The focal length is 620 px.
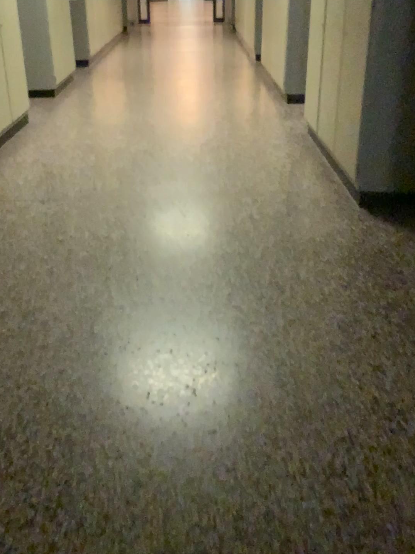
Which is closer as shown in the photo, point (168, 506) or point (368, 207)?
point (168, 506)

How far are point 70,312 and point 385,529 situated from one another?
1.56m

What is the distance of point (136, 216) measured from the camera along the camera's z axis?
12.1ft

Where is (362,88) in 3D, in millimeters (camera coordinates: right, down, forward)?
(885, -1070, 3495)

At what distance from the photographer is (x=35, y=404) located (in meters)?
2.16

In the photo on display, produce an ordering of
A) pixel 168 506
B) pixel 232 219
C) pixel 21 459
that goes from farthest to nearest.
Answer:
pixel 232 219 → pixel 21 459 → pixel 168 506

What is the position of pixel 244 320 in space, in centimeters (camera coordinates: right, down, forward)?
(15, 18, 265)

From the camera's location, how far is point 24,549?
1627 mm

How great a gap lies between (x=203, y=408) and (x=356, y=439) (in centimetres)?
51

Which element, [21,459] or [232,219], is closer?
[21,459]

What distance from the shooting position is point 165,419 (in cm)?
209

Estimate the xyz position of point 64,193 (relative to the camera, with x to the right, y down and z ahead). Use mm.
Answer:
(-950, -555, 4076)

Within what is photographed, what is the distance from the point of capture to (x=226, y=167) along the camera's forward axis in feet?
15.0

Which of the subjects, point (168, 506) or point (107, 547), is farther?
point (168, 506)

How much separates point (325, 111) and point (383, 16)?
1147 mm

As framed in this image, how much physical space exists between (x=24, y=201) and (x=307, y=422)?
258 cm

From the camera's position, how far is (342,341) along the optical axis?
2.50 metres

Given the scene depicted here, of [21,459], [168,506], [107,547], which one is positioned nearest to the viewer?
[107,547]

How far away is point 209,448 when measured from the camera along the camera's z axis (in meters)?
1.96

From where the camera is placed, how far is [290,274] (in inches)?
119

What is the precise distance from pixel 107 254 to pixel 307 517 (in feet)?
6.09

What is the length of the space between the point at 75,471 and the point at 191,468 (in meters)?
0.34

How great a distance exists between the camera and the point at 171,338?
8.31ft
